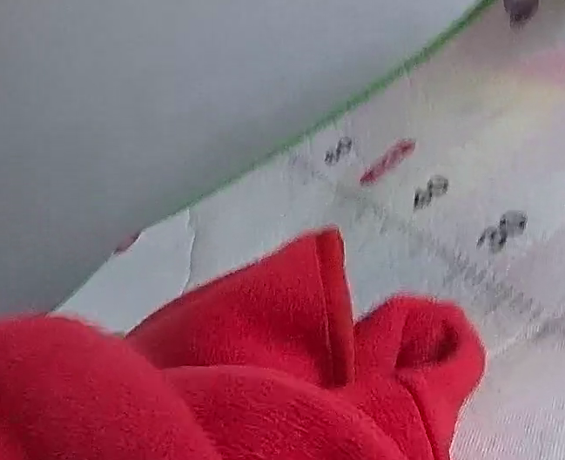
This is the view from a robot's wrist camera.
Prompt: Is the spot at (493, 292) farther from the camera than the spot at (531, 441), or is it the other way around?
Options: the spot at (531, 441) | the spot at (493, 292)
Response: the spot at (493, 292)

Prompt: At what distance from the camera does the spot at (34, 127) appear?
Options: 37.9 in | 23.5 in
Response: 37.9 in

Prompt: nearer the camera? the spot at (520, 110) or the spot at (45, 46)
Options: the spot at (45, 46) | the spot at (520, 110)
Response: the spot at (520, 110)

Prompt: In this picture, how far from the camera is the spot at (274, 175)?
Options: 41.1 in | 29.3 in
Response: 29.3 in

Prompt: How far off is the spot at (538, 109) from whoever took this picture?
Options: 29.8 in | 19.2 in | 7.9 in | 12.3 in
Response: 19.2 in

